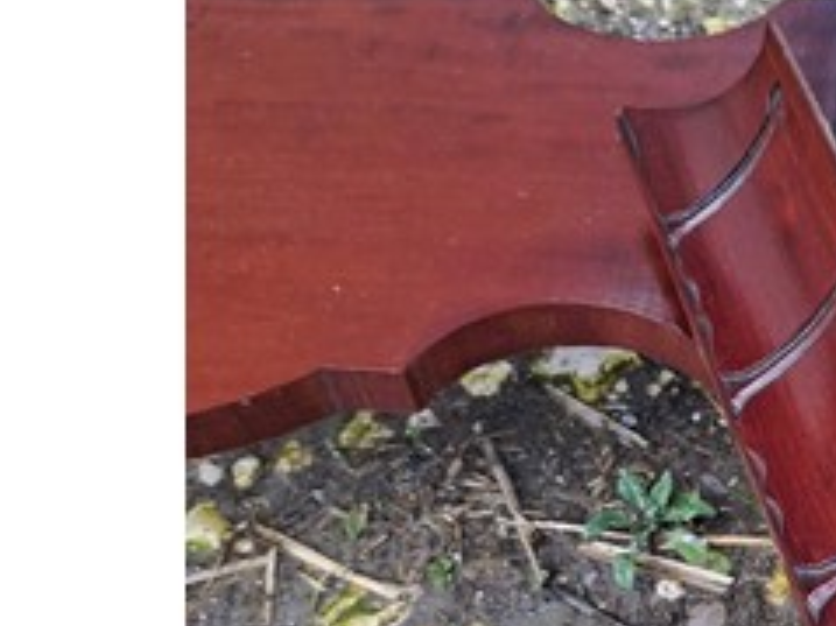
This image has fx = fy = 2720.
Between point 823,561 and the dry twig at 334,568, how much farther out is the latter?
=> 6.8 inches
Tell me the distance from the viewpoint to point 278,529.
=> 36.9 inches
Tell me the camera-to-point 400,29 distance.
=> 38.1 inches
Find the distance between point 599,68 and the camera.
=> 37.6 inches
